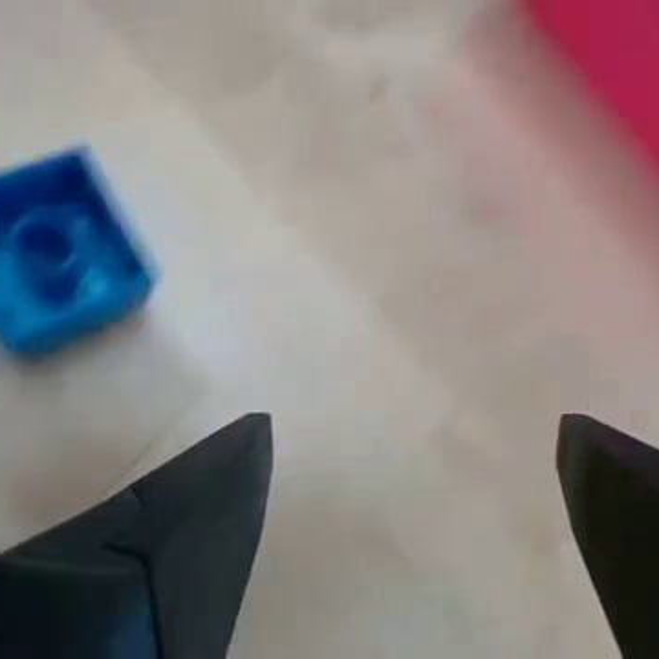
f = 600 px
How far should you strafe to line up with the blue block? No need to be exact.
Answer: left 7cm
In the eye-in-hand camera, how far vertically is the blue block from the gripper's approach line? No need to be exact.
Answer: up 3cm
Give the along-axis distance from the fingertip plane to the blue block. No need to be exact.
Answer: 2cm
